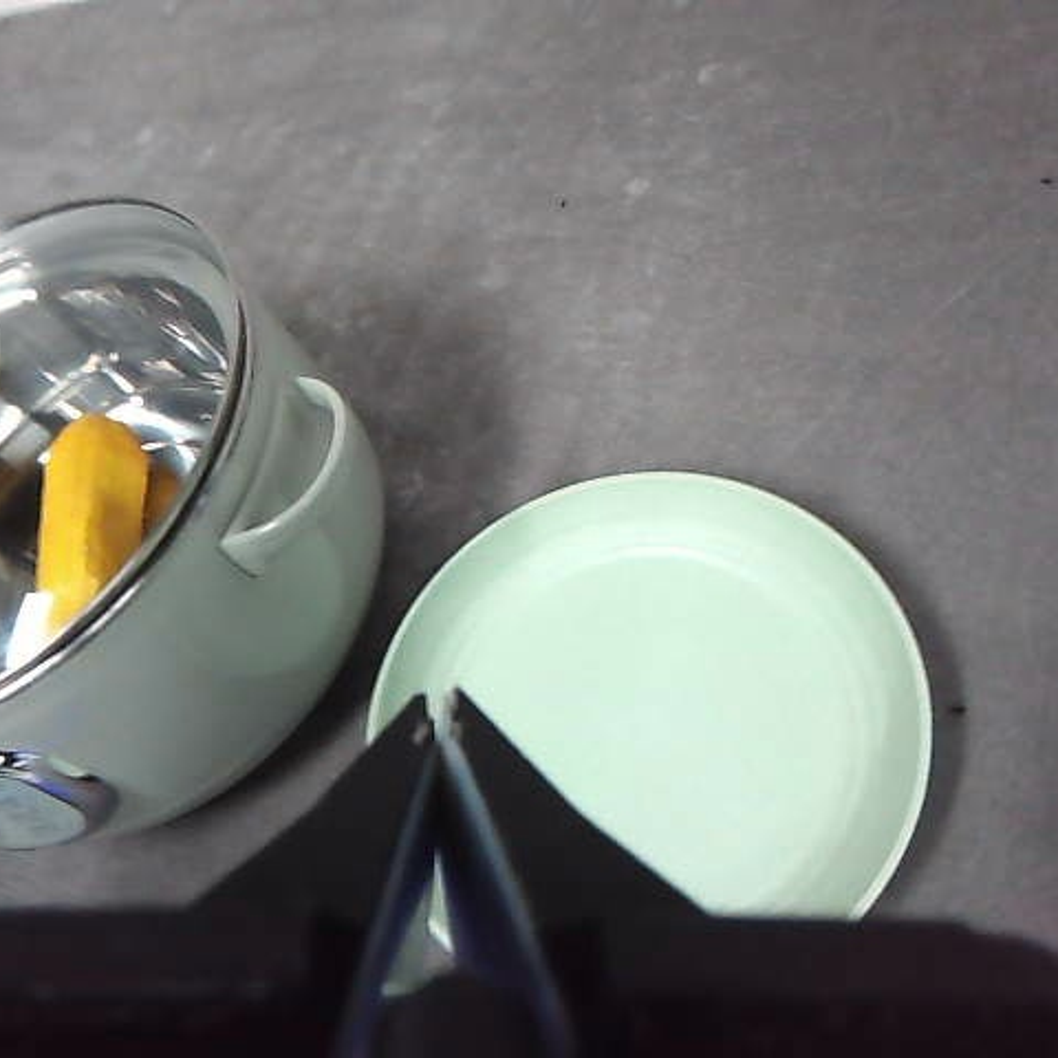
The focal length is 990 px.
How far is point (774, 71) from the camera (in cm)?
52.8
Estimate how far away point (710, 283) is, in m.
0.472
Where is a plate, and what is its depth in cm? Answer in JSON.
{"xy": [691, 651], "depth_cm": 37.8}
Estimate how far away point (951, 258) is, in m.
0.427
